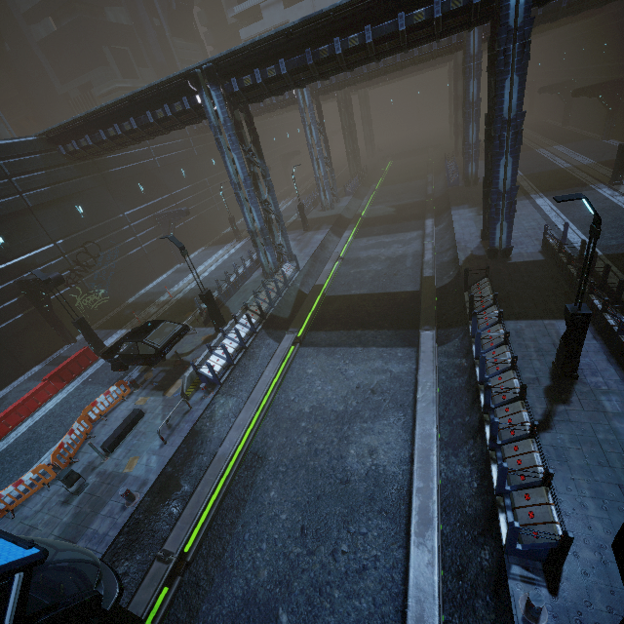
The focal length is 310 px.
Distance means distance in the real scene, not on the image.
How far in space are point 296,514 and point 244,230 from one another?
3093cm

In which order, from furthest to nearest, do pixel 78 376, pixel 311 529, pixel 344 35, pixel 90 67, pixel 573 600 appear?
1. pixel 90 67
2. pixel 78 376
3. pixel 344 35
4. pixel 311 529
5. pixel 573 600

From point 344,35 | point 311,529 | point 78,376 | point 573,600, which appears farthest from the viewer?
point 78,376

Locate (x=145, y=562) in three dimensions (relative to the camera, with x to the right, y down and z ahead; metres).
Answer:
(-4.84, 7.28, 9.09)

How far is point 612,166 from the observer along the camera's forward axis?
23.8 m

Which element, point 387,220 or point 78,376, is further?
point 387,220

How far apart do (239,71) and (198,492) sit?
18.3m

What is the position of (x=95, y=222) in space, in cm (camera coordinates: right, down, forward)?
(-1631, -671, 2345)

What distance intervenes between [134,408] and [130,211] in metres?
19.1

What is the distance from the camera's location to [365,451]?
414 inches

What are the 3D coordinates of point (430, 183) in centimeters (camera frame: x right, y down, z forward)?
(1280, -1386, 3372)

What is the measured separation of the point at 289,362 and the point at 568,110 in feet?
158

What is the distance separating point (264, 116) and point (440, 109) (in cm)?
5015

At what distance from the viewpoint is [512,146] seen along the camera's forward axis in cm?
1373

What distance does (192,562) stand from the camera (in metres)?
8.98

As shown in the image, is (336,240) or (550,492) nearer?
(550,492)

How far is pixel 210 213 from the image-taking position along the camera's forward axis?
115 feet

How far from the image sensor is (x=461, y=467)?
9.06 m

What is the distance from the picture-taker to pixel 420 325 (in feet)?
46.6

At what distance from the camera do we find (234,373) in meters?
14.4

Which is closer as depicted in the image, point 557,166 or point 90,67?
point 557,166

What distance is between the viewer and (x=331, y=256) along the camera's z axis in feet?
77.0

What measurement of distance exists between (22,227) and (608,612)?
95.3 feet
